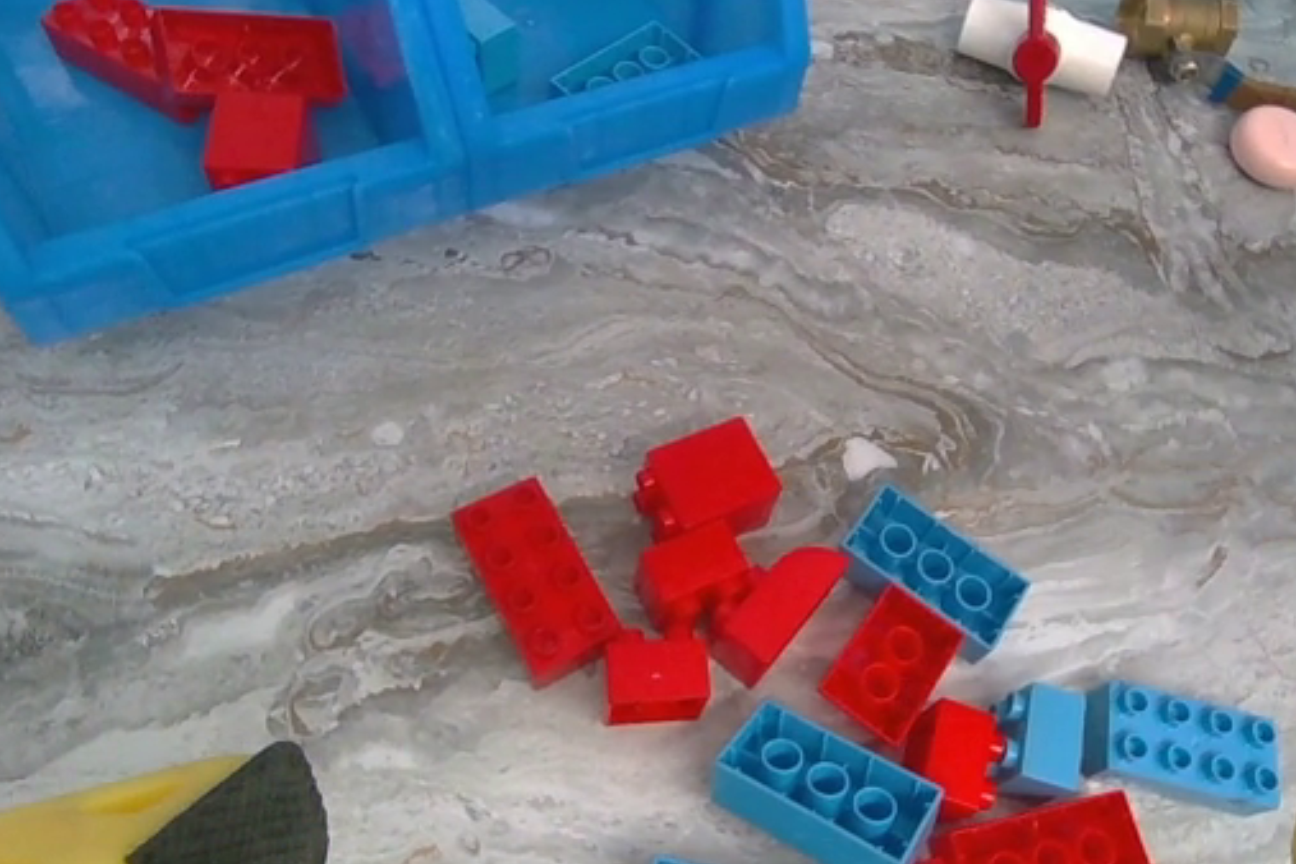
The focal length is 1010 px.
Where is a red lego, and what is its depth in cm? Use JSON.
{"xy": [535, 576], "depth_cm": 33.0}
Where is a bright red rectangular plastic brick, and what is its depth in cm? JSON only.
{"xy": [1064, 857], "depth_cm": 31.7}
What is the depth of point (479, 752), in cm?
31.8
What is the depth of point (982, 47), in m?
0.511
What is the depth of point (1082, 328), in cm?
45.3
